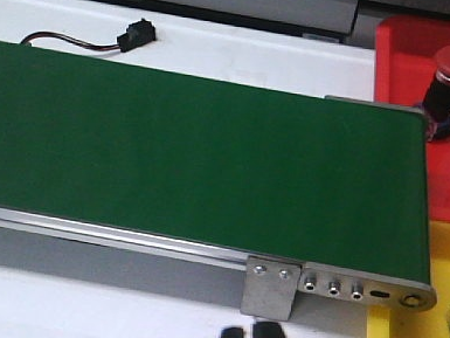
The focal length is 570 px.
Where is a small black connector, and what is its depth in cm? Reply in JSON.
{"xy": [139, 33], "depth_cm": 55.9}
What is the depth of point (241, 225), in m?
0.356
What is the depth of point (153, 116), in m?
0.406
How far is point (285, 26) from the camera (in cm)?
59.9
